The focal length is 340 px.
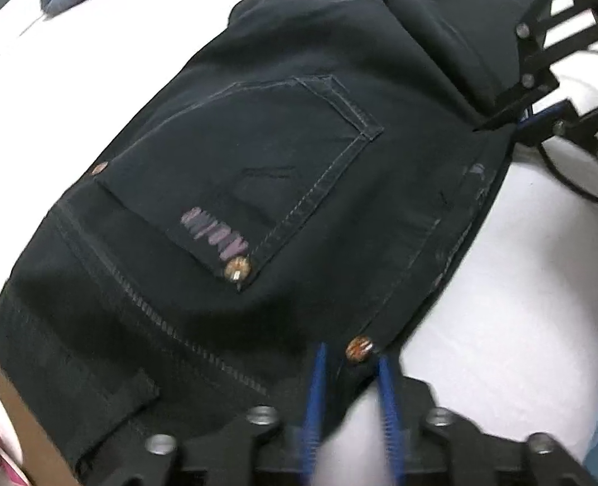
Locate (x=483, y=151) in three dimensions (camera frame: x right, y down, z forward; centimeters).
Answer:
(10.2, -5.3, 16.8)

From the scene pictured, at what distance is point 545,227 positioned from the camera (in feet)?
0.470

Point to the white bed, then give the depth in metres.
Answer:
(506, 266), 0.137 metres

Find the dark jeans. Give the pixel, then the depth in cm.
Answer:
(260, 188), 16.4 cm

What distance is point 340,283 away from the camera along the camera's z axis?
142mm

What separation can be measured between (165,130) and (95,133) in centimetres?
14.8

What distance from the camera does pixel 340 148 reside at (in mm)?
173

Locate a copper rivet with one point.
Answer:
[360, 348]

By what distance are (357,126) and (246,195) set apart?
0.237ft

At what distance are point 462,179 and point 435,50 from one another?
112 millimetres

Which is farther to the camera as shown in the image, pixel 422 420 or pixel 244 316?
pixel 244 316

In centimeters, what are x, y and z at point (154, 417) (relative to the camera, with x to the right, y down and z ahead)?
(-5.9, 6.6, 11.4)

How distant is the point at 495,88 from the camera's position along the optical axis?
185 millimetres

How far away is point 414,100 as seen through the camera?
18.5cm

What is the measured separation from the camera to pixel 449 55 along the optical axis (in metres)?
0.196

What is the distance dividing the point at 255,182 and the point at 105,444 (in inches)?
5.47

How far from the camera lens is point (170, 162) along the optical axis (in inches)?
6.76

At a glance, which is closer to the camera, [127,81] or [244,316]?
[244,316]

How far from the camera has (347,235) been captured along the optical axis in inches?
5.97

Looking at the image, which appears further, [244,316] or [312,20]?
[312,20]
